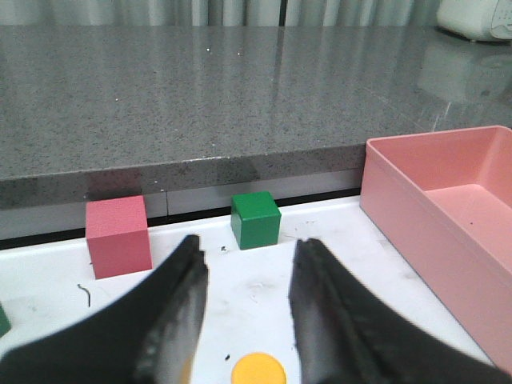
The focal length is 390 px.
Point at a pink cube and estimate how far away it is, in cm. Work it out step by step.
Position in the image: (116, 226)
Edge pixels: (112, 199), (121, 273)
Apparent size = sqrt((121 - 112)^2 + (273 - 199)^2) = 75 px
True size: about 8.2 cm
Depth = focal length * true size / apparent size = 390 * 8.2 / 75 = 42.6 cm
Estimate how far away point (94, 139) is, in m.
0.477
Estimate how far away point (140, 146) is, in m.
0.473
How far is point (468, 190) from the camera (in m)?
0.613
